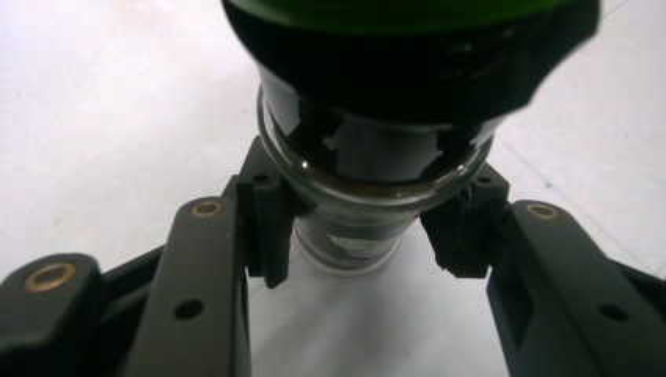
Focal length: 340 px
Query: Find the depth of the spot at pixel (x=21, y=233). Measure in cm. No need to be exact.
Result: ~13 centimeters
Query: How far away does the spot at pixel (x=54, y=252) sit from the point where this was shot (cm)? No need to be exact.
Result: ~13 centimeters
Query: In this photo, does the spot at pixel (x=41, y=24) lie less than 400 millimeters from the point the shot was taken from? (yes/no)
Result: Yes
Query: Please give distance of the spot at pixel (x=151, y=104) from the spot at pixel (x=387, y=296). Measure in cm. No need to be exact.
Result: ~13 centimeters
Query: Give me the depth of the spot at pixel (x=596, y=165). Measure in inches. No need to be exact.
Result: ~6 inches
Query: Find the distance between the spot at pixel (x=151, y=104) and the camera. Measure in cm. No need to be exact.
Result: ~15 centimeters
